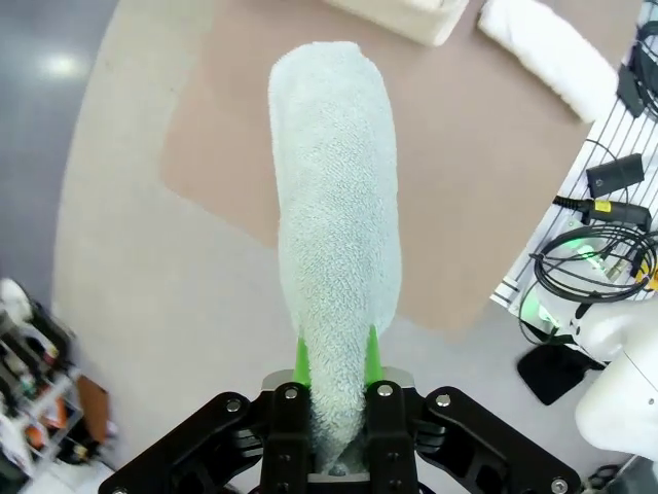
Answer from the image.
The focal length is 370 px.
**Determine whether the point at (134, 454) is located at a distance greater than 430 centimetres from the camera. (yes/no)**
No

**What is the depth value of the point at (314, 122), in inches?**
~6.5 inches

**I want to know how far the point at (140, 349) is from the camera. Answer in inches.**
~74.9 inches

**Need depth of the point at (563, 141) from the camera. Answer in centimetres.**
~47.1 centimetres

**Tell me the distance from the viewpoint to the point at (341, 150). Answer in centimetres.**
~15.6 centimetres

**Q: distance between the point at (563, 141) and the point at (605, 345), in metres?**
~0.321 metres

